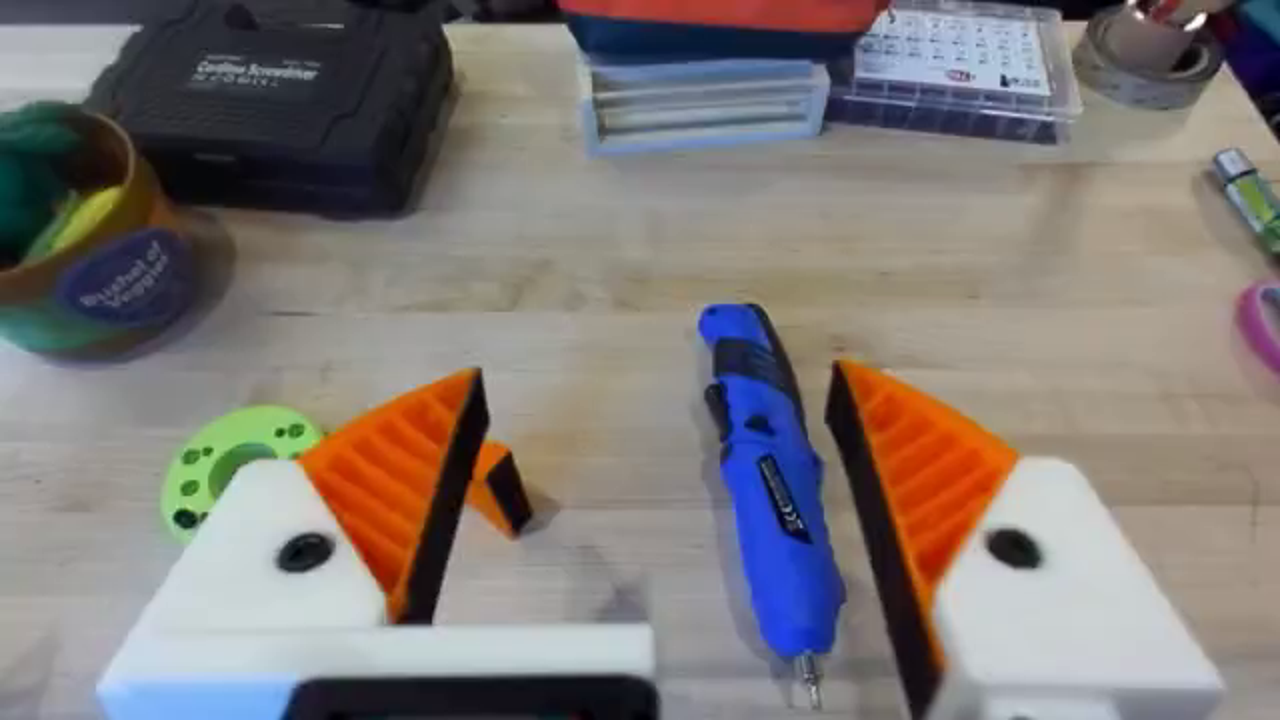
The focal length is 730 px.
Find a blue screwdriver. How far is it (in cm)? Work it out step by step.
Location: (771, 463)
Edges: (733, 304), (819, 674)
Size in pixels = √((819 - 733)² + (674 - 304)²) = 380 px
Actual size ≈ 21.0 cm
Depth = focal length · actual size / size in pixels = 730 · 21.0 / 380 = 40.3 cm
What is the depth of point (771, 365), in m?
0.425
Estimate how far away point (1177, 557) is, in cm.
40.4
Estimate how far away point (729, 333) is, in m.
0.441
